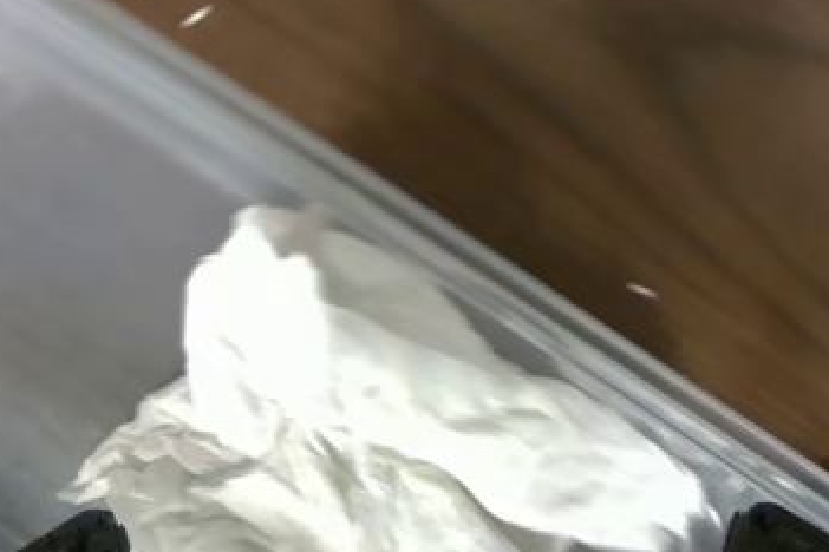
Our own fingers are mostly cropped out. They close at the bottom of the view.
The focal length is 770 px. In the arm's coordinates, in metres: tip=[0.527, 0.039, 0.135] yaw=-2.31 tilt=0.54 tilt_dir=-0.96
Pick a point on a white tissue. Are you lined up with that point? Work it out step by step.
White tissue: pixel (310, 480)
Where the gripper would land: (364, 428)
Gap right in the picture ≈ -0.015 m
Gap up in the picture ≈ -0.015 m
Picture right, in the arm's axes = (cos(yaw), sin(yaw)) = (cos(-2.31), sin(-2.31)) = (-0.674, -0.739)
Picture up, in the arm's axes = (-sin(yaw), cos(yaw)) = (0.739, -0.674)
Move = gap right × picture right + gap up × picture up = -0.015 × (-0.674, -0.739) + (-0.015) × (0.739, -0.674) = (-0.001, 0.021) m
New position = tip + move = (0.527, 0.039) + (-0.001, 0.021) = (0.526, 0.060) m
Distance to move = √((-0.001)² + 0.021²) = 0.021 m
Lined up (within 0.02 m)? 0.021 ≥ 0.02, so no
